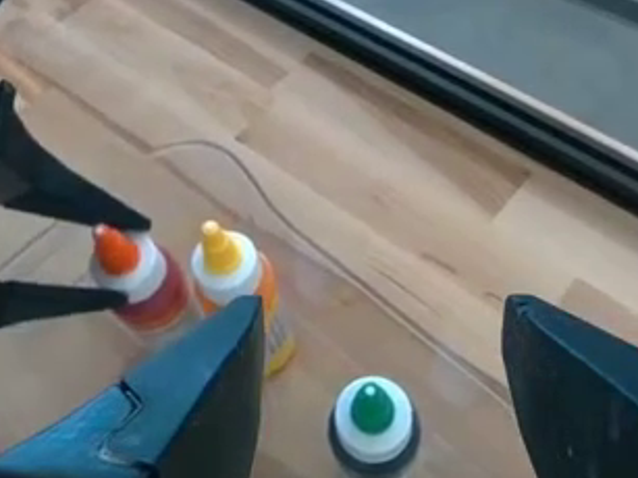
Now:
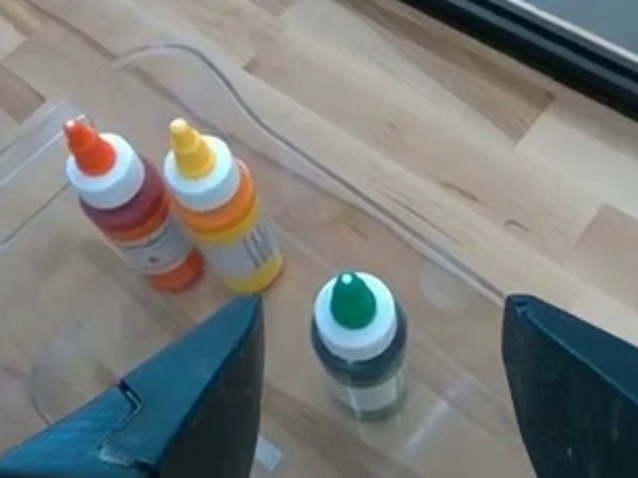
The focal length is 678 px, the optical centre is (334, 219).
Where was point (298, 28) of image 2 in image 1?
[288, 101]
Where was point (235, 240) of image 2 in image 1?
hidden
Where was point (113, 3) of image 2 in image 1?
[112, 71]
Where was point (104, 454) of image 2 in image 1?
on the gripper
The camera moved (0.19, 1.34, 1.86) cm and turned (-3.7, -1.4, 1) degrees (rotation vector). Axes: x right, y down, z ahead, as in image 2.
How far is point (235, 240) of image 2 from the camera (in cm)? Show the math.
Same point in image 1: hidden, so can't triangulate
Depth by eye: about 28.8 cm
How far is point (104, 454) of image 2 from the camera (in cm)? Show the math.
Same point in image 1: it moves with the camera, so can't triangulate
Depth by eye: about 6.0 cm
